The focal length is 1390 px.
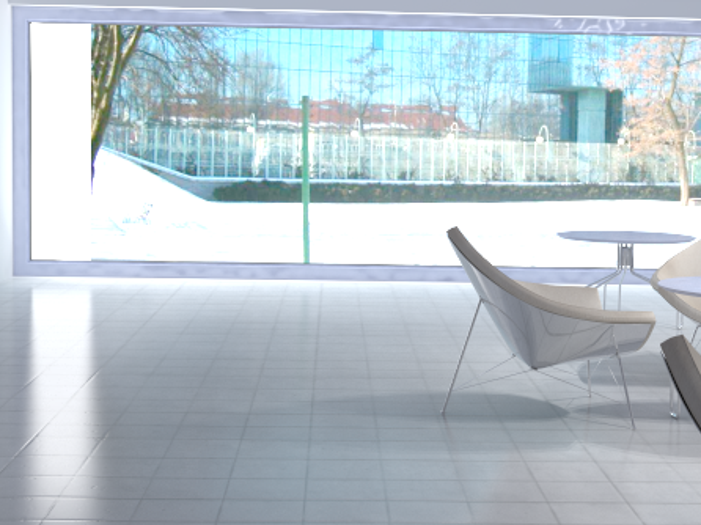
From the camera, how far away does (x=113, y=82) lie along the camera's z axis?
1201 cm

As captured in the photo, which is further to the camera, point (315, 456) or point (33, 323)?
point (33, 323)

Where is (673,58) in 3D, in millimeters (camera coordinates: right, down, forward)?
(2808, -1769, 12035)

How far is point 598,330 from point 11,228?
623 cm

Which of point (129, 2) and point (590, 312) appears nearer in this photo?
point (590, 312)

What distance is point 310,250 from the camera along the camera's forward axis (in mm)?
12159

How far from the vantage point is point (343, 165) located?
12096 millimetres

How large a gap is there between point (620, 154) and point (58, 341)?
6289mm

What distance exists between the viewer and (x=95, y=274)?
34.5 feet

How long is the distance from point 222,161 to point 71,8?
2.23m

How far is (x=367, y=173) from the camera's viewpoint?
1211 cm

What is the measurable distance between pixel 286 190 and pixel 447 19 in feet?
8.10

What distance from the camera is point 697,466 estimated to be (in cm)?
480

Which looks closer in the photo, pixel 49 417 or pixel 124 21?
pixel 49 417

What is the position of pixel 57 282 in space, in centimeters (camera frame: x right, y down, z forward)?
(-212, 14, 1013)

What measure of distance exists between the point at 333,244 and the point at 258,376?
19.0ft

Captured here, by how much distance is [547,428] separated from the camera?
5.38 meters

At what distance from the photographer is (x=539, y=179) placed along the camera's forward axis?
1212 cm

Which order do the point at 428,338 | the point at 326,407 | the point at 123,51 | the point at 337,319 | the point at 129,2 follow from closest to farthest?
1. the point at 326,407
2. the point at 428,338
3. the point at 337,319
4. the point at 129,2
5. the point at 123,51

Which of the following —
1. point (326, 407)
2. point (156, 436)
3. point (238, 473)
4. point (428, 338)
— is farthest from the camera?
point (428, 338)

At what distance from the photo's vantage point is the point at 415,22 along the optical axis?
1037cm

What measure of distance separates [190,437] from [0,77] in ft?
18.3

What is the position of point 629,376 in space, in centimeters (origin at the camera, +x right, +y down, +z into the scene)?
(132, 54, 655)
